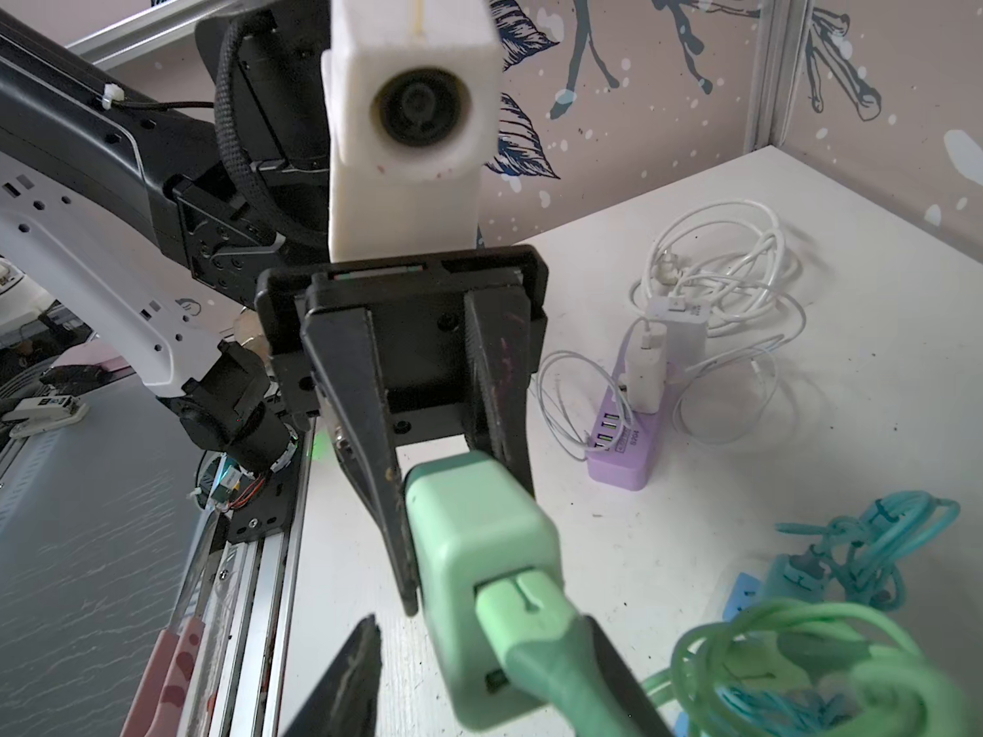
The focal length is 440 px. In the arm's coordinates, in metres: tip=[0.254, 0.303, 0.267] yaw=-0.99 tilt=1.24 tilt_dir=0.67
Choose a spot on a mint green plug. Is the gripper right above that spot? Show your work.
Mint green plug: at (485, 534)
Where the gripper would land: (477, 637)
Offset right in the image ≈ 0.008 m
Offset up in the image ≈ 0.009 m
Image right, in the arm's axes = (cos(yaw), sin(yaw)) = (cos(-0.99), sin(-0.99)) = (0.549, -0.836)
Image up, in the arm's axes = (-sin(yaw), cos(yaw)) = (0.836, 0.549)
Move = offset right × image right + offset up × image up = 0.008 × (0.549, -0.836) + 0.009 × (0.836, 0.549) = (0.012, -0.002) m
New position = tip + move = (0.254, 0.303) + (0.012, -0.002) = (0.266, 0.301) m
Distance to move = √(0.012² + (-0.002)²) = 0.012 m
Lined up (within 0.02 m)? 0.012 < 0.02, so yes
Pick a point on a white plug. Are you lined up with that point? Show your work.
White plug: at (646, 346)
Where the gripper would land: (477, 637)
Offset right in the image ≈ 0.099 m
Offset up in the image ≈ 0.239 m
Image right, in the arm's axes = (cos(yaw), sin(yaw)) = (cos(-0.99), sin(-0.99)) = (0.549, -0.836)
Image up, in the arm's axes = (-sin(yaw), cos(yaw)) = (0.836, 0.549)
Move = offset right × image right + offset up × image up = 0.099 × (0.549, -0.836) + 0.239 × (0.836, 0.549) = (0.254, 0.048) m
New position = tip + move = (0.254, 0.303) + (0.254, 0.048) = (0.508, 0.351) m
Distance to move = √(0.254² + 0.048²) = 0.258 m
Lined up (within 0.02 m)? 0.258 ≥ 0.02, so no
